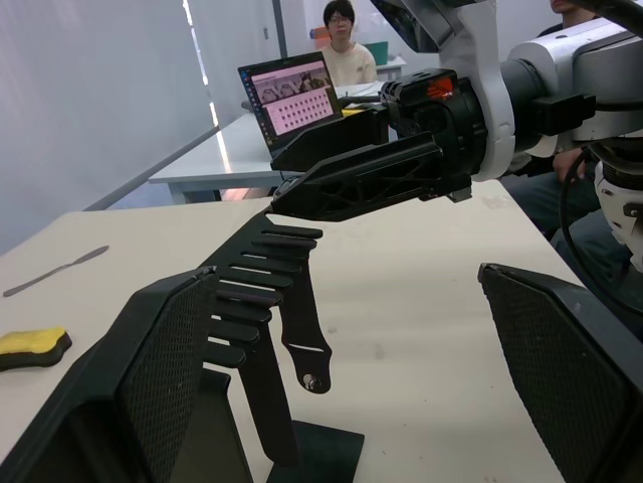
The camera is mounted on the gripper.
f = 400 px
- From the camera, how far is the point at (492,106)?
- 17.5cm
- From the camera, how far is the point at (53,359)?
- 38.5cm
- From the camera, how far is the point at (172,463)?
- 7.2cm
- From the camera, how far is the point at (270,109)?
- 94.6cm
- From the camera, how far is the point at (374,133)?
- 22.2cm
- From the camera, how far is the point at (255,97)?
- 92.1cm
